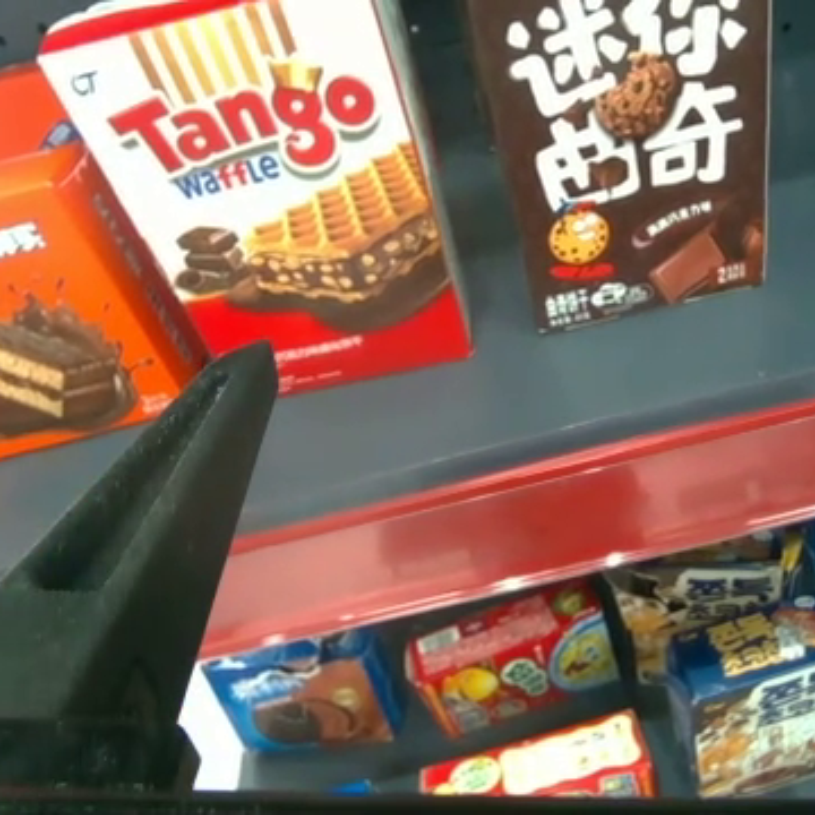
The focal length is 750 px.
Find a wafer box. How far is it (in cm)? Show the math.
Position in the image: (241, 100)
Edges: (133, 214), (429, 148)
Apparent span = √((429 - 133)² + (214 - 148)²) = 303 px
Physical span ≈ 9.2 cm
Depth = focal length × physical span / apparent span = 750 × 9.2 / 303 = 22.8 cm
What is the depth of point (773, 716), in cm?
44.5
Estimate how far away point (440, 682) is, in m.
0.527
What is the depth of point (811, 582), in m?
0.484
